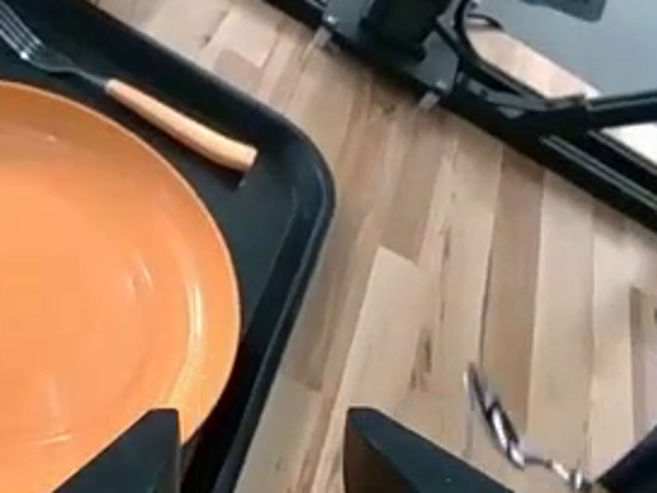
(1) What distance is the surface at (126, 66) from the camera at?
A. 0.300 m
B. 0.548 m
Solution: B
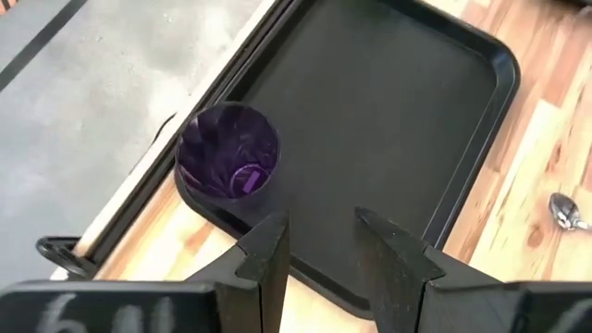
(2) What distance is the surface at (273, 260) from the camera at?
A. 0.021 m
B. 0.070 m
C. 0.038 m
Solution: B
